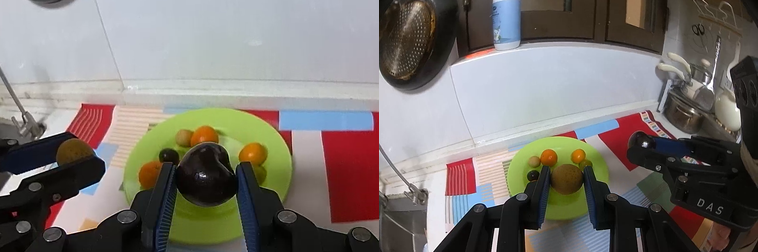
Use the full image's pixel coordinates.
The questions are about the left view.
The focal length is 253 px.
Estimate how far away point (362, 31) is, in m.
0.29
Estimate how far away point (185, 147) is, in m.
0.35
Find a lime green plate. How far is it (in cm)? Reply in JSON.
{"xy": [276, 147], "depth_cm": 32.1}
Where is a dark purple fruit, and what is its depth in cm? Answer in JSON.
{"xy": [207, 174], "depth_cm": 10.4}
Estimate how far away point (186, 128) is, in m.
0.38
